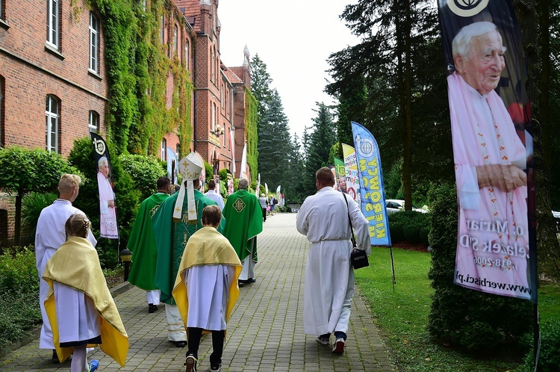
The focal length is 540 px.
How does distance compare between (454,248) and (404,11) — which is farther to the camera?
(404,11)

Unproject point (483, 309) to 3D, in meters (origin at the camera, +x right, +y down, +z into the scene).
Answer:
(2.11, 1.28, 5.64)

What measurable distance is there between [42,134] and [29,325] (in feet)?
33.1

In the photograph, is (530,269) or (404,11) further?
(404,11)

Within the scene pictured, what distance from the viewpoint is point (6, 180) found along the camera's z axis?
34.2 ft

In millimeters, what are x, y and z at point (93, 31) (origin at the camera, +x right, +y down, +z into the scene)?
(-6873, -5716, 20078)

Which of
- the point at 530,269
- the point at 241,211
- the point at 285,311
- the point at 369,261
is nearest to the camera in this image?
the point at 530,269

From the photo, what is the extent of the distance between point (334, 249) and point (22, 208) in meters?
9.16

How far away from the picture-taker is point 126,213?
44.5 feet

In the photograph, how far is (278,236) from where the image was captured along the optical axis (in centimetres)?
2589

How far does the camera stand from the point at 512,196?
4.09 m

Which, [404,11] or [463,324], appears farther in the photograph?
[404,11]

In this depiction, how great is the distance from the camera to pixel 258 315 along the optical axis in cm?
830

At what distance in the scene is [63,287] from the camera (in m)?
4.82

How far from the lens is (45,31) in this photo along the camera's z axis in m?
16.2

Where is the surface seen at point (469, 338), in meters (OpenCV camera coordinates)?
(1.98, 1.59, 5.70)

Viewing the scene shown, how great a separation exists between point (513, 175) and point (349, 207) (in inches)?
108

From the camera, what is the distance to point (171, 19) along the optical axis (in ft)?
102

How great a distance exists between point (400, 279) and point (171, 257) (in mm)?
6563

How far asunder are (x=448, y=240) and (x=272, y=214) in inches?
2028

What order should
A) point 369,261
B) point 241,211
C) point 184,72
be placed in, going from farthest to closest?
point 184,72, point 369,261, point 241,211

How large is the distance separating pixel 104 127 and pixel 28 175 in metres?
10.6

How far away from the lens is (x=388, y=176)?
5709 cm
